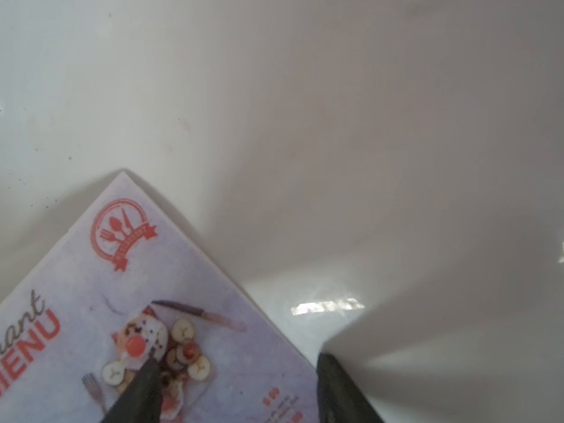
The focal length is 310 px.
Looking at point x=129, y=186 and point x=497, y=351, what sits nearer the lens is point x=497, y=351.
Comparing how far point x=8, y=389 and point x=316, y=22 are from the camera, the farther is point x=8, y=389.
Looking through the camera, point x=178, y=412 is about 9.5 cm away.
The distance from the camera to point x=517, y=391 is 7.9 cm.
